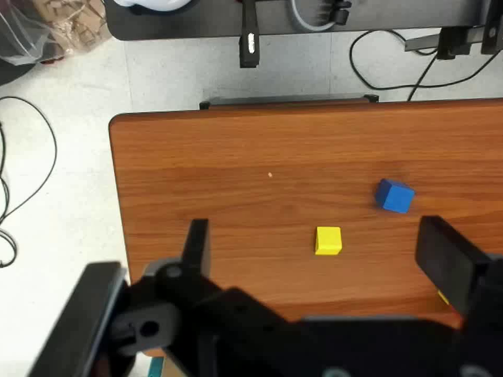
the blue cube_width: 0.040 m
